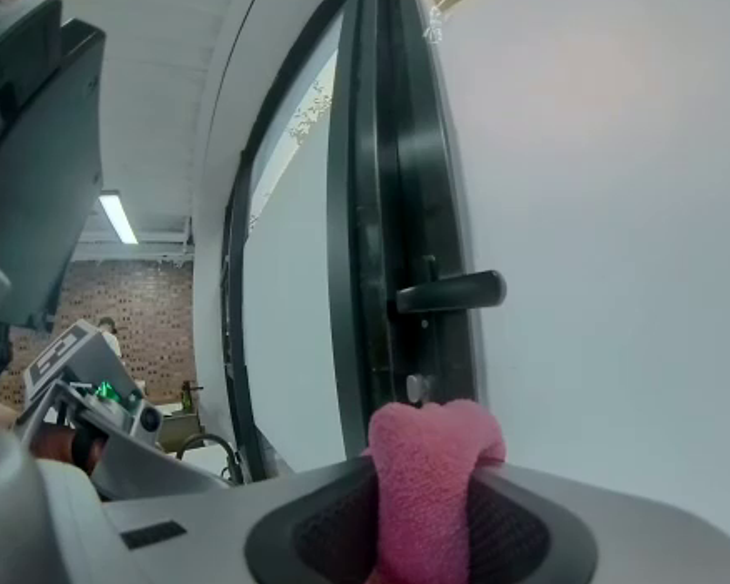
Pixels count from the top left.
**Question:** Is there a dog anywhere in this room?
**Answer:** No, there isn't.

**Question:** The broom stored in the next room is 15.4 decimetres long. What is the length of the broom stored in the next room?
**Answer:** The broom is 15.4 decimetres long.

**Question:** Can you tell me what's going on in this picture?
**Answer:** A gripper holds something pink and fuzzy in front of a dark-framed door with a lever handle, with a brick wall and some equipment in the background.

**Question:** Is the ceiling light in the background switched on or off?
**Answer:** The ceiling light is switched on.

**Question:** Can you tell me whether the spot at 202,209 or the spot at 187,306 is closer to the camera? Answer in JSON.
**Answer:** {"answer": "spot at 202,209"}

**Question:** What's the camera depth reading for the point at 450,296 (feet)? Answer in JSON.
**Answer:** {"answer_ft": 0.6}

